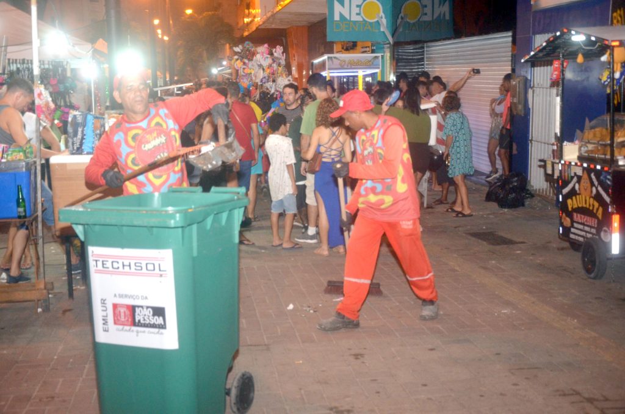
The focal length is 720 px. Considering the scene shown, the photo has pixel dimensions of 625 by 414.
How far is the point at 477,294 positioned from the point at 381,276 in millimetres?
1174

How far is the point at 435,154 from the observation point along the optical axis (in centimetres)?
1188

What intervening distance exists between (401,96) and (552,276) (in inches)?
201

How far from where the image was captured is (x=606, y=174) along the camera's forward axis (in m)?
7.24

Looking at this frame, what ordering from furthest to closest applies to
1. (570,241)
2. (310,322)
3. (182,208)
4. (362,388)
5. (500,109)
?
1. (500,109)
2. (570,241)
3. (310,322)
4. (362,388)
5. (182,208)

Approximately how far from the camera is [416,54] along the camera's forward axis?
18.2m

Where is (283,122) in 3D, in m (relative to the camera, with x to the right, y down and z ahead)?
(-0.38, -1.10, 9.34)

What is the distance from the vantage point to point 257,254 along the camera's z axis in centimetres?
897

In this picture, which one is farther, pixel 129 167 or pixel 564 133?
pixel 564 133

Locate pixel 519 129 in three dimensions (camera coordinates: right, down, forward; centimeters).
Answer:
(372, -140, 1291)

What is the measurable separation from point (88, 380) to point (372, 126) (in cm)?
290

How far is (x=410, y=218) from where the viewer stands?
5805 millimetres

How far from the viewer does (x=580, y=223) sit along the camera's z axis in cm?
789

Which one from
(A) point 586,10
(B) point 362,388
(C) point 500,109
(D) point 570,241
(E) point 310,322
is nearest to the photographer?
(B) point 362,388

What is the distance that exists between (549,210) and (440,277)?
14.3 feet

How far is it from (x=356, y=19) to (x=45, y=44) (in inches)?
270

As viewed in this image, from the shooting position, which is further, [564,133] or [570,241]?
[564,133]

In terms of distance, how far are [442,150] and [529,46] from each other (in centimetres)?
241

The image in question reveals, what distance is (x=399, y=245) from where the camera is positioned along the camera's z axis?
5.89m

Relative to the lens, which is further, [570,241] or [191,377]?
[570,241]

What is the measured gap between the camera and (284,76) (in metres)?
17.2

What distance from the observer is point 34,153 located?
7070 millimetres

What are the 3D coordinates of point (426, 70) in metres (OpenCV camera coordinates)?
(2.83, -3.40, 17.88)
